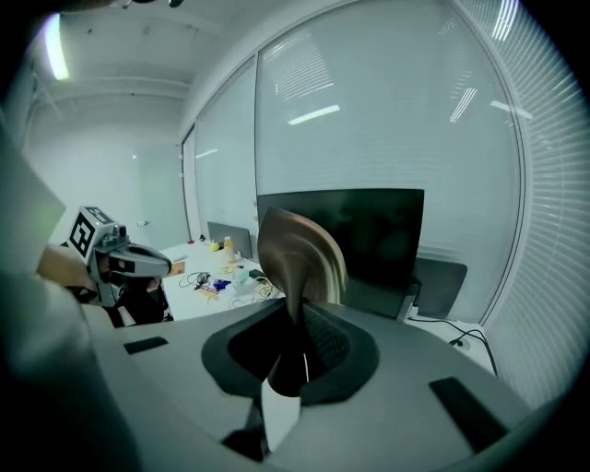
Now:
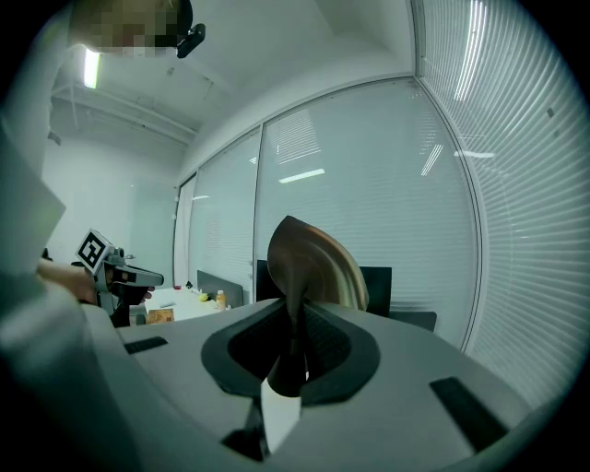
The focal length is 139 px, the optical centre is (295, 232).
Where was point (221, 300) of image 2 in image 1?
[229, 247]
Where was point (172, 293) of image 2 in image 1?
[185, 248]
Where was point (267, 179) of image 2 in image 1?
[266, 113]
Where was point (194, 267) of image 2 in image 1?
[205, 219]
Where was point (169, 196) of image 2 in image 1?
[172, 155]
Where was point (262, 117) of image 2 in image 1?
[256, 46]
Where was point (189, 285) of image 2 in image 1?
[202, 238]
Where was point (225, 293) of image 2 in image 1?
[232, 239]
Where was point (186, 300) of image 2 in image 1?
[198, 252]
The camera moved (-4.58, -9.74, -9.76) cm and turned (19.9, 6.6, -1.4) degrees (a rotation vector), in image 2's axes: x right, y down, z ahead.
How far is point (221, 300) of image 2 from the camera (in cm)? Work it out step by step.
Match in image 1: (229, 247)
Lens distortion: too large to triangulate
Depth: about 89.1 cm
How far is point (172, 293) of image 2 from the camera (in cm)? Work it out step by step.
Match in image 1: (185, 248)
Lens distortion: too large to triangulate
Depth: about 111.9 cm
